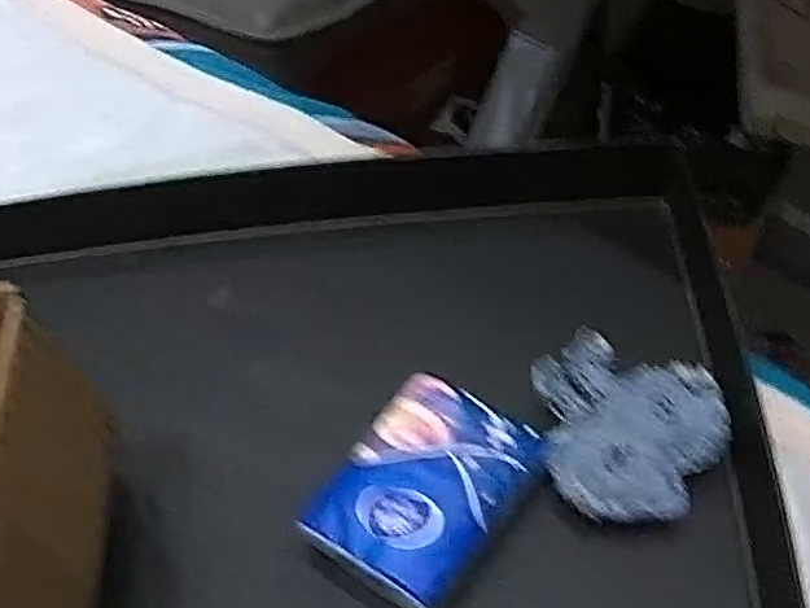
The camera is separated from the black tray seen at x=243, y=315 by 14.8 in.
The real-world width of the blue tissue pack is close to 2.1 in.
